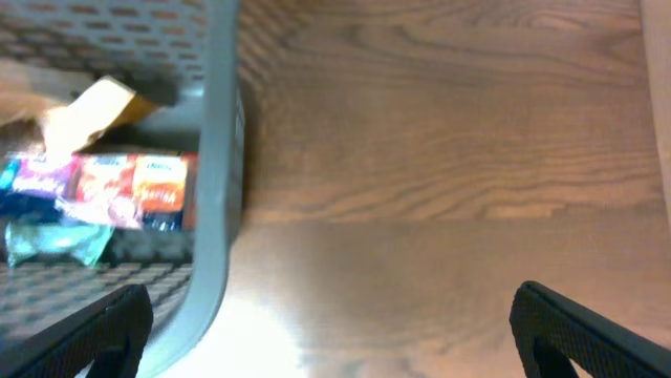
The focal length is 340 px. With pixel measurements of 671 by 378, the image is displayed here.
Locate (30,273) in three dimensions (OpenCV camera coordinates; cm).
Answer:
(-32.5, 9.3, 36.4)

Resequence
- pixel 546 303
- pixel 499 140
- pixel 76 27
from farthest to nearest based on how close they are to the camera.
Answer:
pixel 499 140
pixel 76 27
pixel 546 303

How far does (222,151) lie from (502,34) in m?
0.50

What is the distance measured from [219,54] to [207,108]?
3.4cm

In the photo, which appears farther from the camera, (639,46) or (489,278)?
(639,46)

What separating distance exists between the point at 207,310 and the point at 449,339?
0.38m

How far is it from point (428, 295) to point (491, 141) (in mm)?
237

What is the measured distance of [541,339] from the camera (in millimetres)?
84

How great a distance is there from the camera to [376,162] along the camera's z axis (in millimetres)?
477

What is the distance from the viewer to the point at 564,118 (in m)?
0.50

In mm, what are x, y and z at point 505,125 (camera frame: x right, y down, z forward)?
(252, -90, 492)

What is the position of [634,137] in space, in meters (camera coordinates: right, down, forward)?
(0.449, -0.075, 0.500)

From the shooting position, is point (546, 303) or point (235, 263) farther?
point (235, 263)

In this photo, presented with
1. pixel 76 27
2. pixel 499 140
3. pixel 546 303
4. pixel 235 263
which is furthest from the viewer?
pixel 499 140

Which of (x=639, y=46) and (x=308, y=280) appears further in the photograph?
(x=639, y=46)

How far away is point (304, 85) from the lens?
48.4 cm

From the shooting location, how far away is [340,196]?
1.540 ft

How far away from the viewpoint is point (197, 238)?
0.18 meters

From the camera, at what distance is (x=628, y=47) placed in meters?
0.52

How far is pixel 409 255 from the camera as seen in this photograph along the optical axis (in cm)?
46.5

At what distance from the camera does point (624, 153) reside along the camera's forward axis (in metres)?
0.50

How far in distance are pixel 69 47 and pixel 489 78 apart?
53.4 cm

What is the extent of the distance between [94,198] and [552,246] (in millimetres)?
570
